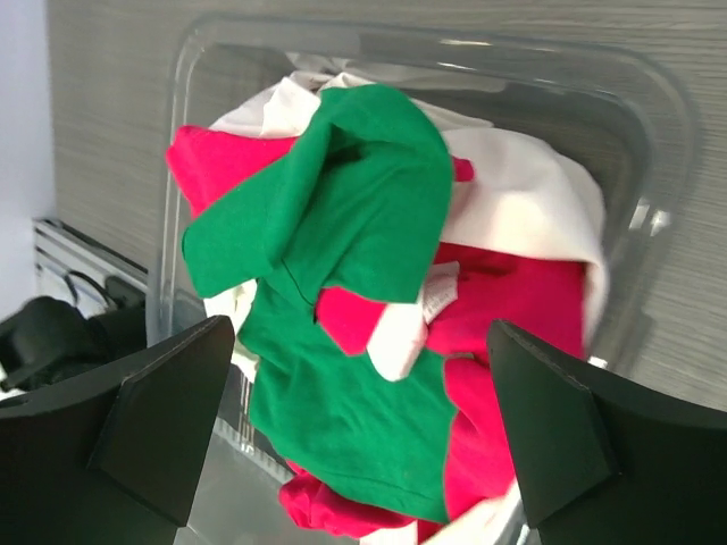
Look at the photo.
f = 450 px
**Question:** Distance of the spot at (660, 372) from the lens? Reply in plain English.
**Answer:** It's roughly 246 mm from the lens.

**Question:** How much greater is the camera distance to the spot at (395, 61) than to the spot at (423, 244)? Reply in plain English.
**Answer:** It's 96 mm deeper.

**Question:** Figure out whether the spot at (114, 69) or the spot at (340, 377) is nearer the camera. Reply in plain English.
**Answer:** That would be the spot at (340, 377).

